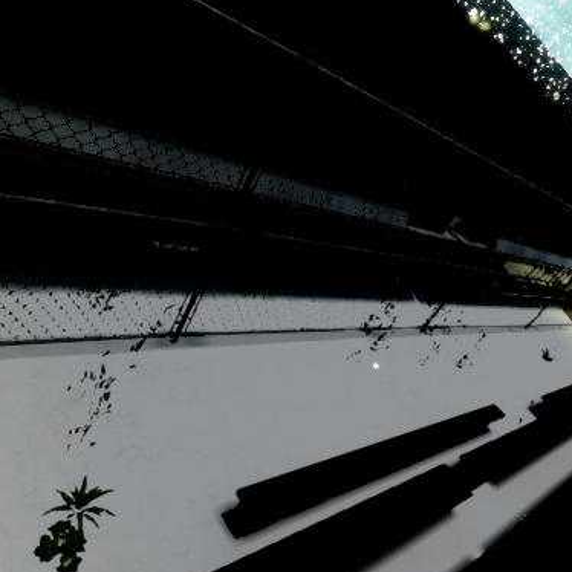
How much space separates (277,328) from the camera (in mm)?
6611

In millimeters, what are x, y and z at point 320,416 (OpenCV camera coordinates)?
(416, 1562, 5628)

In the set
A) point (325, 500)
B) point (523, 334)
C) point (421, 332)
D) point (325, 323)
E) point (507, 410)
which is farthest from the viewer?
point (523, 334)

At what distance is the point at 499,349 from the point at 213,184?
25.6 feet

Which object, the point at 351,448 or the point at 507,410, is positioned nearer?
the point at 351,448

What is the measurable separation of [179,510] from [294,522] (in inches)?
41.4

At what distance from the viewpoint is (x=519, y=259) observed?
1100cm

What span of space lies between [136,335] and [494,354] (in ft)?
25.4

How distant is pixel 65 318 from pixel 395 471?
152 inches

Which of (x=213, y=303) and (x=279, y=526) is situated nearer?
(x=279, y=526)

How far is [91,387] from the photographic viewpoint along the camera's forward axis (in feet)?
14.7

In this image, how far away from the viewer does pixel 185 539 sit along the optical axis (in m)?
3.65

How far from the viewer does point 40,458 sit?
3.72 m

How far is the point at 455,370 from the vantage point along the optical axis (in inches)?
330

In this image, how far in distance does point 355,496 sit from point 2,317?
3716 millimetres

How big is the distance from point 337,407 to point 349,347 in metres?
1.51

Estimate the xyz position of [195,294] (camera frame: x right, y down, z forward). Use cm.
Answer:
(-92, 12, 518)

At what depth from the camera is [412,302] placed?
9.53 meters

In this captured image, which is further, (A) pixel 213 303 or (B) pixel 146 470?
(A) pixel 213 303

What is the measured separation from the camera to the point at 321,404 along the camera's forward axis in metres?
5.82

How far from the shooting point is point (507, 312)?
12366 mm

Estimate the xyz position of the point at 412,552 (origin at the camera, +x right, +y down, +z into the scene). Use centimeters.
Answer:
(126, 268, 451)

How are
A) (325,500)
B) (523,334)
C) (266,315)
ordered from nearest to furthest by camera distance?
(325,500)
(266,315)
(523,334)
